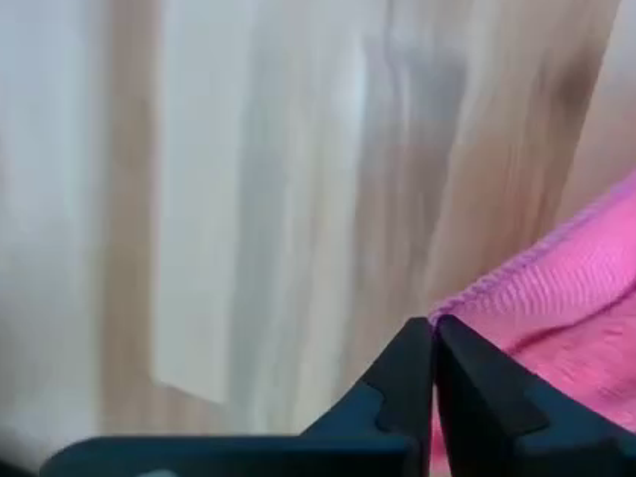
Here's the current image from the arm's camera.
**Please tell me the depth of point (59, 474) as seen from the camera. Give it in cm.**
It's roughly 3.8 cm from the lens.

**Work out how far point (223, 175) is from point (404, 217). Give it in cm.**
I'd say 8.3 cm.

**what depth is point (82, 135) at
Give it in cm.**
I'd estimate 25.0 cm.

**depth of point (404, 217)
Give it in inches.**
Its depth is about 7.8 in.

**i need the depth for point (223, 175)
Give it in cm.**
About 22.6 cm.

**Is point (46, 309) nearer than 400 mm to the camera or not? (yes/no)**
Yes

